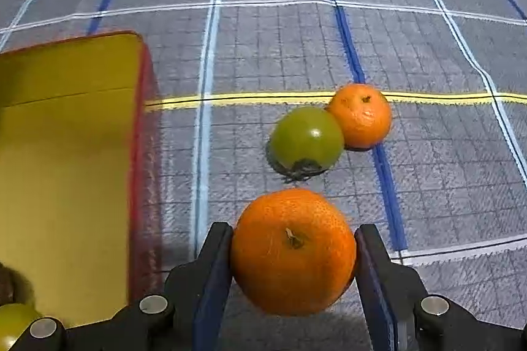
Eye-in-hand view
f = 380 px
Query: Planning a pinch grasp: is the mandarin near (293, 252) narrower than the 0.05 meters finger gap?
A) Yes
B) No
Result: A) Yes
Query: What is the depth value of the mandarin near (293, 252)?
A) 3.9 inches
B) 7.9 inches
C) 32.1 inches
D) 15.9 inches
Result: A) 3.9 inches
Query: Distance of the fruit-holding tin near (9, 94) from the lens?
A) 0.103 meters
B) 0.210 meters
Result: B) 0.210 meters
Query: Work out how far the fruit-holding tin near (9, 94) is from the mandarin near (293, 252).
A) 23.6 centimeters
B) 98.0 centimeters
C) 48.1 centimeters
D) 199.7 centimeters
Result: A) 23.6 centimeters
